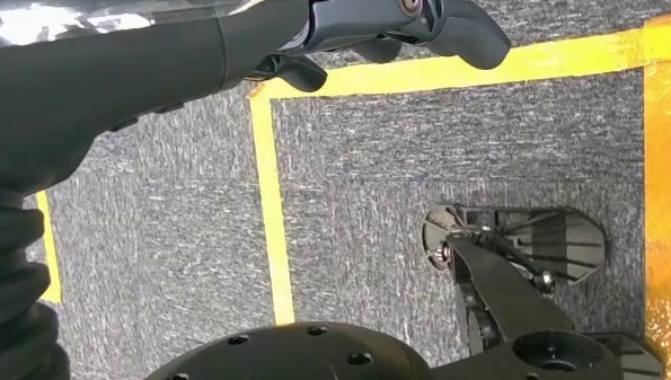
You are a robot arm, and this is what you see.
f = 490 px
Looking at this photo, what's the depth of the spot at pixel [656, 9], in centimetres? 21.7
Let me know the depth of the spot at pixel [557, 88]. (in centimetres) 24.6
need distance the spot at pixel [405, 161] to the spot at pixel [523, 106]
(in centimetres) 7.8
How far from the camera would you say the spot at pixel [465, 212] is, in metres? 0.277
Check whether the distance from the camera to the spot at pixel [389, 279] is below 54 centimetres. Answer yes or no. Yes
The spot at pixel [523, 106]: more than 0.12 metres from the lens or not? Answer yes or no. Yes
